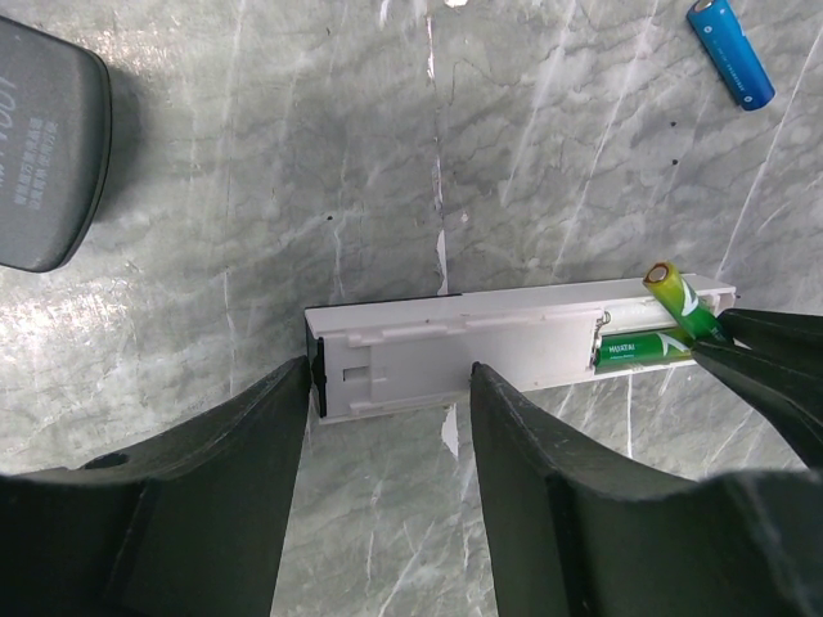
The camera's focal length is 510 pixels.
Input: How far from the tips of my gripper is the green battery located at (x=664, y=282)? I need it in centimeters. Answer in a sentence.
Output: Measured at the fingertips, my distance to the green battery located at (x=664, y=282) is 9.0cm.
Input: What's the horizontal offset of the blue battery located at (x=713, y=18) from the tool tip in this view? I need it in centimeters. Answer in a sentence.
Output: To be in line with the blue battery located at (x=713, y=18), the fingertips should slide 9.9cm to the right.
Input: How far in the gripper's pointing direction does the blue battery located at (x=713, y=18) lie beyond the fingertips? I need it in centimeters. Answer in a sentence.
Output: The fingertips would come level with the blue battery located at (x=713, y=18) after a forward move of 8.9cm.
